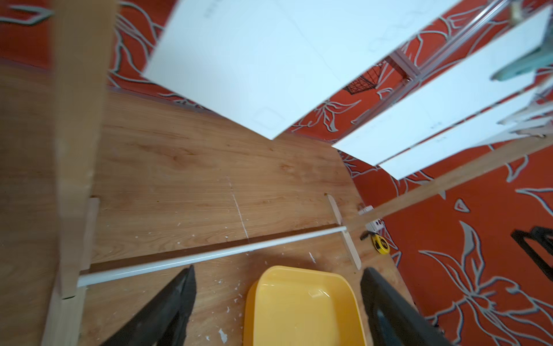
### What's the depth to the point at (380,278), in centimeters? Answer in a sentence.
The depth of the point at (380,278) is 8.4 centimeters.

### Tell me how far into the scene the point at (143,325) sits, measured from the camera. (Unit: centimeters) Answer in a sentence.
In camera coordinates, the point at (143,325) has a depth of 6.2 centimeters.

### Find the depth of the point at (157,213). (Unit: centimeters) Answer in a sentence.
The scene depth at the point at (157,213) is 34.7 centimeters.

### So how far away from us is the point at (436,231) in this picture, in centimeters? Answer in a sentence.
From the look of it, the point at (436,231) is 67.0 centimeters from the camera.

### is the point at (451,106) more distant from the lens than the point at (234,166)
No

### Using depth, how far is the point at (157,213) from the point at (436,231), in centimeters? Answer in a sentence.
The distance from the point at (157,213) to the point at (436,231) is 83.7 centimeters.

